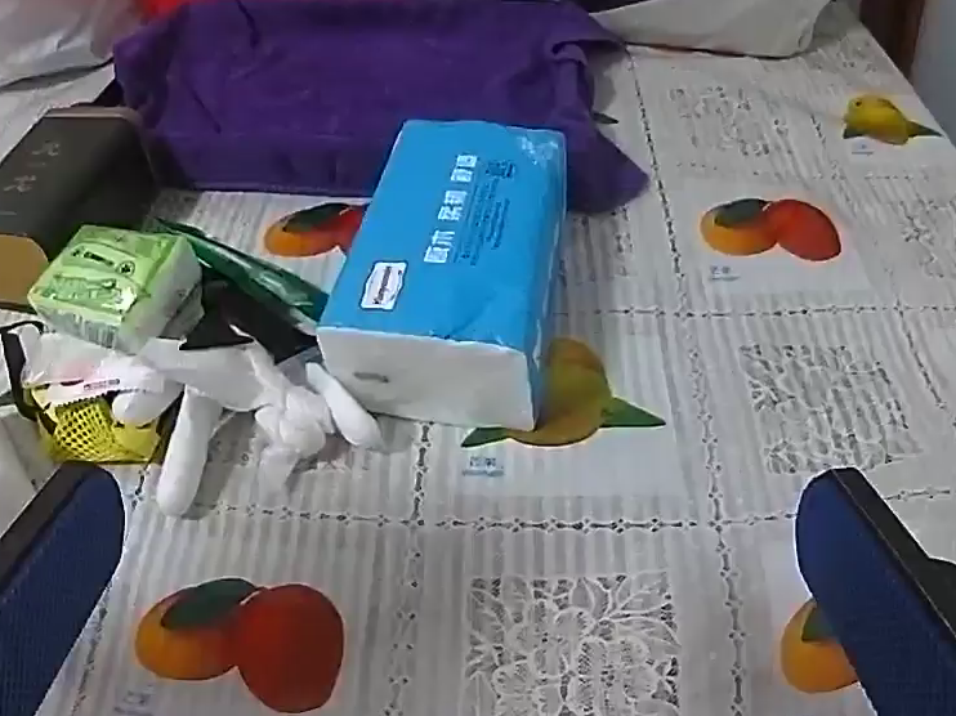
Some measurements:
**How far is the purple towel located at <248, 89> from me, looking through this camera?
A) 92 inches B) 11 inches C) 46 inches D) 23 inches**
D

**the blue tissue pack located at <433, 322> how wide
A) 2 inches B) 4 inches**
B

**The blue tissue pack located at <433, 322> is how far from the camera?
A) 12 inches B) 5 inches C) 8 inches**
A

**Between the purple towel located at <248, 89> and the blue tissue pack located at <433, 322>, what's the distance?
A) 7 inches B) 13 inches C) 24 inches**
B

